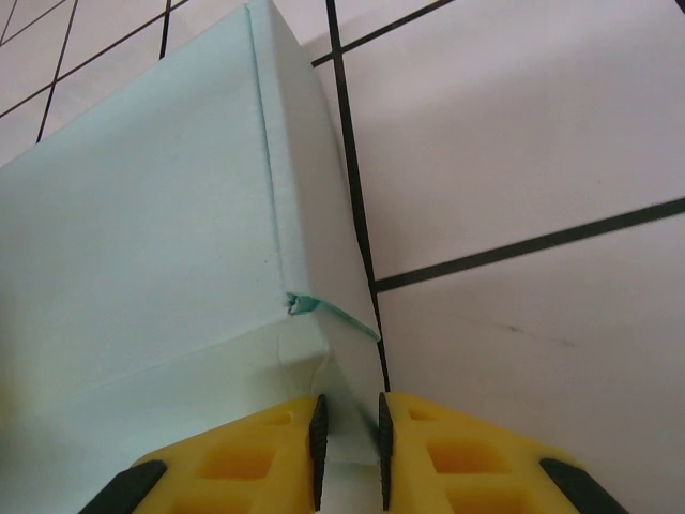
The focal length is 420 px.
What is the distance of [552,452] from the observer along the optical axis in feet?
0.21

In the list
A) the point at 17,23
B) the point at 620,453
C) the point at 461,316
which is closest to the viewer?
the point at 620,453

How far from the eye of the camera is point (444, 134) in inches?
5.11

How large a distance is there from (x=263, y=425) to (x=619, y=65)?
0.416 feet

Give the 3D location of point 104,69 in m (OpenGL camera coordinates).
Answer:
(-0.144, 0.116, -0.253)

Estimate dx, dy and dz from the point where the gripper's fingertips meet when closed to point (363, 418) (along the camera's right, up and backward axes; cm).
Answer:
(0.3, -0.2, -0.4)

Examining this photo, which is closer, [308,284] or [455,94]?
[308,284]

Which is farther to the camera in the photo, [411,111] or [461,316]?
[411,111]

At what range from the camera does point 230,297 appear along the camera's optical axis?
0.340 ft

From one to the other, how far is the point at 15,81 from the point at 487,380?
1.254ft

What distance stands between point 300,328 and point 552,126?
0.09m

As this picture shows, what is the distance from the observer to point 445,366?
0.344 ft

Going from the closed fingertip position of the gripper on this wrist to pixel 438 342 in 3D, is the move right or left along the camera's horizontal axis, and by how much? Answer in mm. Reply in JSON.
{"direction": "right", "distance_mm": 22}

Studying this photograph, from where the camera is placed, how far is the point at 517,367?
98mm

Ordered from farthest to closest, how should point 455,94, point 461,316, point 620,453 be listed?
point 455,94 > point 461,316 > point 620,453

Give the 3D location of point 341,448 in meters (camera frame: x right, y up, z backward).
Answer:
(0.000, -0.045, -0.103)

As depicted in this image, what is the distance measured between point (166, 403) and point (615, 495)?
10.5 cm

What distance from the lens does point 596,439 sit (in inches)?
3.40

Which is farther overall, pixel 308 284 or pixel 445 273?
pixel 445 273

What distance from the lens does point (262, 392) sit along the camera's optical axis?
10.1cm

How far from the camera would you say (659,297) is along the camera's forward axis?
9.1 cm

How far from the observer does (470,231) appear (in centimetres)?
11.5

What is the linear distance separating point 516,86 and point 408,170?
40 millimetres

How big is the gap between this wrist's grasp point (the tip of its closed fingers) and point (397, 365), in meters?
0.02

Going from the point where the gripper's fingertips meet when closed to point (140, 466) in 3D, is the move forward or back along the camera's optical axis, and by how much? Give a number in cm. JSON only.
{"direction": "back", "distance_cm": 3.0}

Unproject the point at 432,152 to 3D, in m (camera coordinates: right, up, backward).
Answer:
(0.028, 0.033, -0.129)

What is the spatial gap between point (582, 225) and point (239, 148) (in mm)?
92
